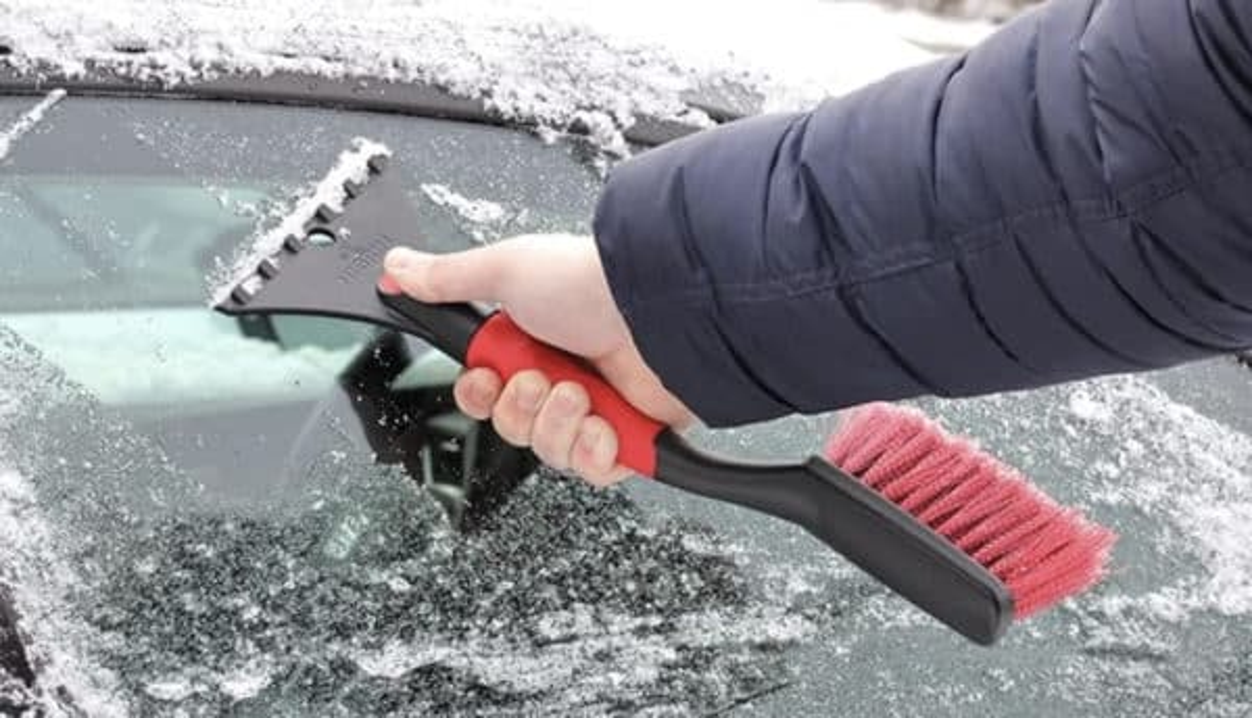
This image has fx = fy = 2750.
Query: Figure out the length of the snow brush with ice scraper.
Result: Roughly 0.43 m.
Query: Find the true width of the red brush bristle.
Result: Roughly 0.04 m.
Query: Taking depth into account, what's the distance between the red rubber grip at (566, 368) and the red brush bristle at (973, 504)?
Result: Roughly 0.21 m.
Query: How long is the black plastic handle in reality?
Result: Roughly 0.33 m.
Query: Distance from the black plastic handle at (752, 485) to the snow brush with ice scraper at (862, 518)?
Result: Roughly 0.06 m.
